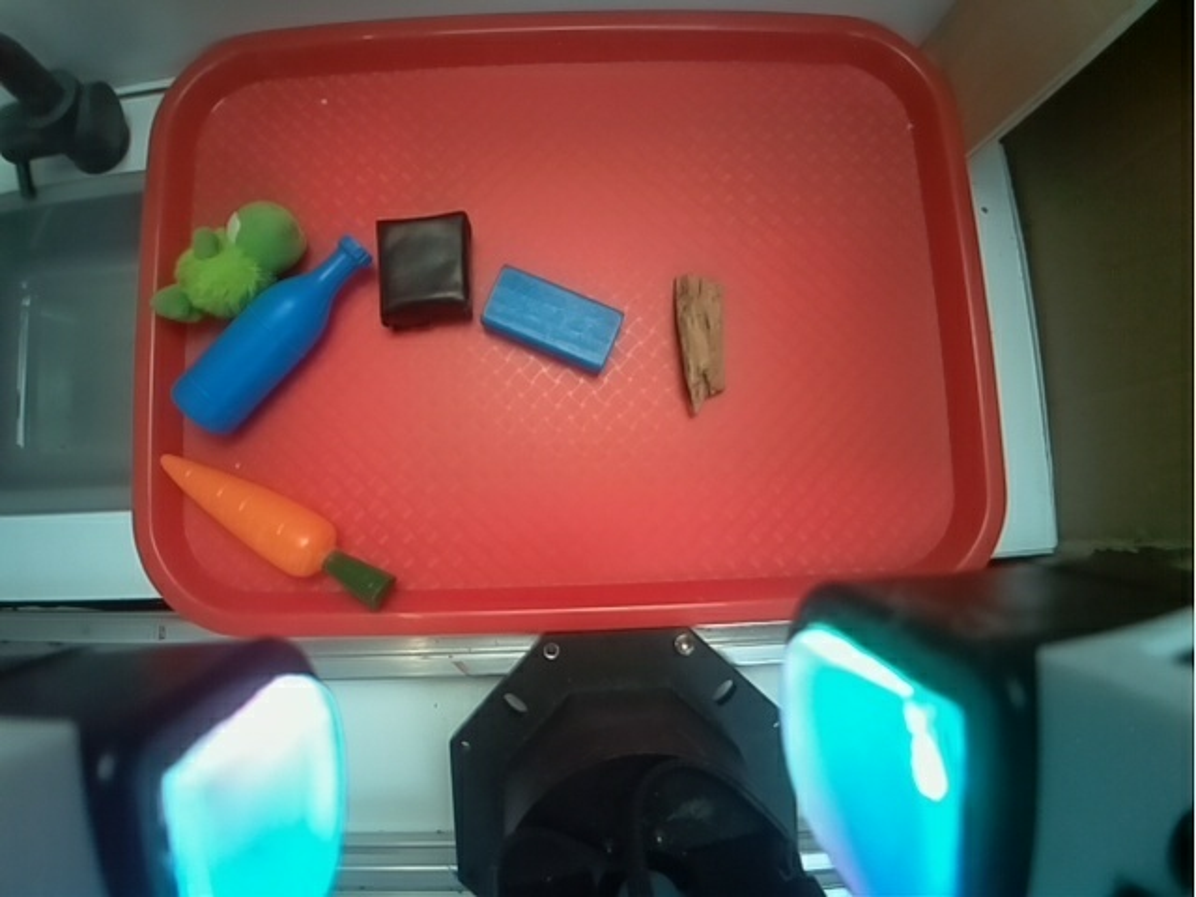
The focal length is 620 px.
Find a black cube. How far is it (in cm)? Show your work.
Pixel: (423, 268)
Edges: (422, 217), (427, 325)
Size in pixels = sqrt((427 - 422)^2 + (325 - 217)^2) = 108 px
Actual size: about 4.9 cm
Distance from the camera = focal length * actual size / size in pixels = 620 * 4.9 / 108 = 28.1 cm
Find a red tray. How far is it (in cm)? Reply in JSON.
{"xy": [561, 542], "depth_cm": 28.8}
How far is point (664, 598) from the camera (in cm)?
27.5
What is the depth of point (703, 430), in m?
0.293
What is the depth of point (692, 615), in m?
0.272
